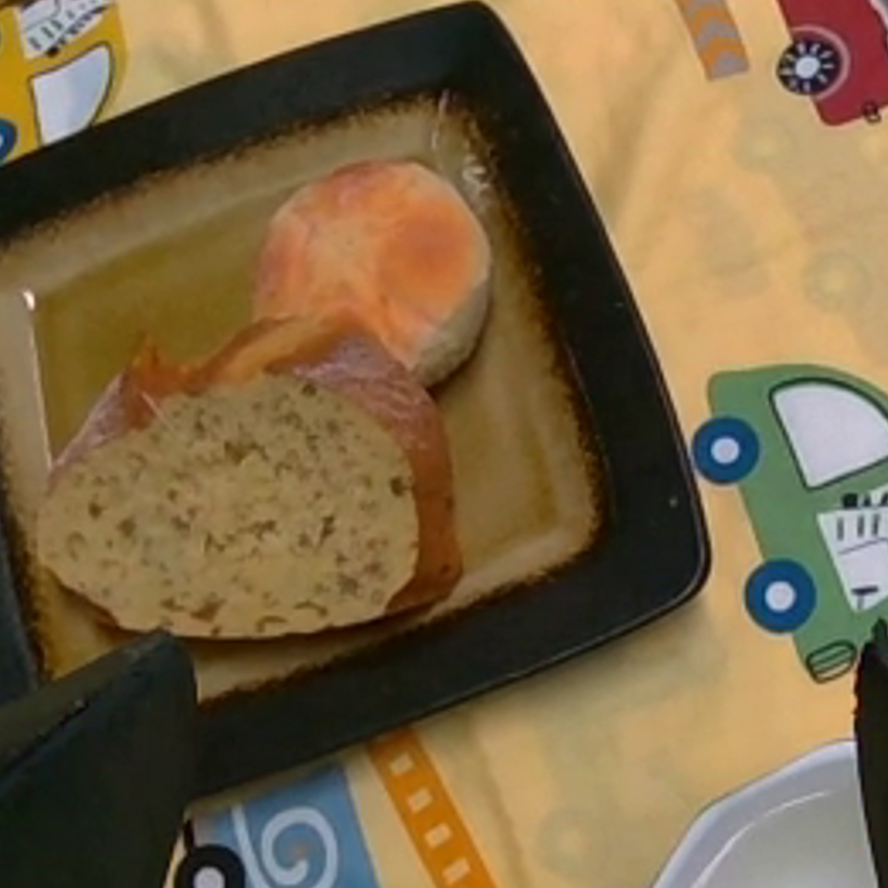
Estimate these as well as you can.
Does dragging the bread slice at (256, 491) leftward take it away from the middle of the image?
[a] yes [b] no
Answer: a
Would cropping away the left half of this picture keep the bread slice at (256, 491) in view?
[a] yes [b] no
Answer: b
